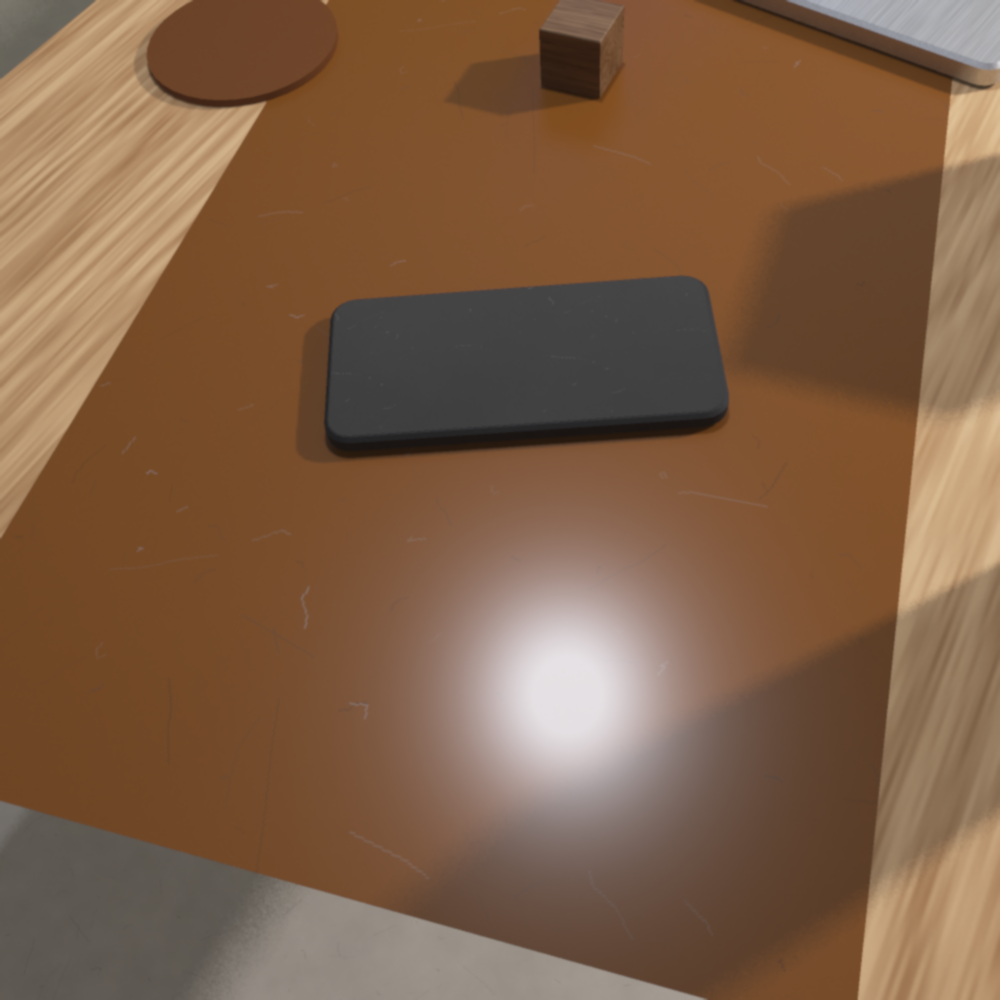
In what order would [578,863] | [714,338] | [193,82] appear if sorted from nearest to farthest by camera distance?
1. [578,863]
2. [714,338]
3. [193,82]

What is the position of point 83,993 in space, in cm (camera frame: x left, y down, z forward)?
(40.9, 48.4, 111.9)

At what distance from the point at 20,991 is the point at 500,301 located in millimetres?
997

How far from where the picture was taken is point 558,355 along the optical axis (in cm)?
43.1

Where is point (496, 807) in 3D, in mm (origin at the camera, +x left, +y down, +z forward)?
(1, 93, 343)

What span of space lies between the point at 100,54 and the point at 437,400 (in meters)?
0.299

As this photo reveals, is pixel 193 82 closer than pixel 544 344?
No

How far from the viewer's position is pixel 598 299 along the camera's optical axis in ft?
1.464

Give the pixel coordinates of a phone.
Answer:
(523,364)

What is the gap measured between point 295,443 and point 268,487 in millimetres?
21

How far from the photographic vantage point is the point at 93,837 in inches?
47.50

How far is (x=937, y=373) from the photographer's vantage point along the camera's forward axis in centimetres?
42.6

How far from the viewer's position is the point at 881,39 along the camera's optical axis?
528mm

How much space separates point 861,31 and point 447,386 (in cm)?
27.9

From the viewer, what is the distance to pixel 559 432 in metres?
0.416

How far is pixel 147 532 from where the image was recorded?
1.338 ft

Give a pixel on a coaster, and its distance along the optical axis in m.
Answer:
(241, 49), 0.561 m

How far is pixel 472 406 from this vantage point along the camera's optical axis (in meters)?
0.420

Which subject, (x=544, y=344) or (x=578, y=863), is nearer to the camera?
(x=578, y=863)
